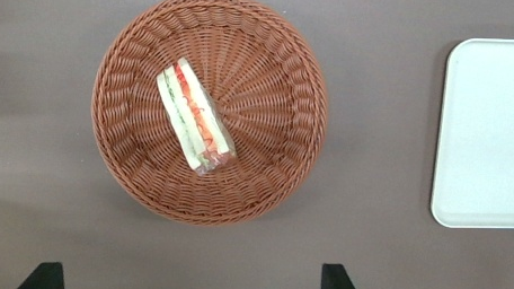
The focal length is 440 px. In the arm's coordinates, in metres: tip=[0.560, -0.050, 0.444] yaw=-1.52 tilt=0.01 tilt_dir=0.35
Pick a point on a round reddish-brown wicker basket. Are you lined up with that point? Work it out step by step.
Round reddish-brown wicker basket: at (282, 80)
Spot straight below the gripper: (217, 131)
Gap right in the image ≈ 0.085 m
Gap up in the image ≈ 0.051 m
Image right, in the arm's axes = (cos(yaw), sin(yaw)) = (cos(-1.52), sin(-1.52)) = (0.051, -0.999)
Image up, in the arm's axes = (-sin(yaw), cos(yaw)) = (0.999, 0.051)
Move = gap right · image right + gap up · image up = 0.085 · (0.051, -0.999) + 0.051 · (0.999, 0.051) = (0.055, -0.082) m
Goal = tip + move = (0.560, -0.050) + (0.055, -0.082) = (0.615, -0.132) m
Distance to move = √(0.055² + (-0.082)²) = 0.099 m
Lined up (within 0.02 m)? 0.099 ≥ 0.02, so no
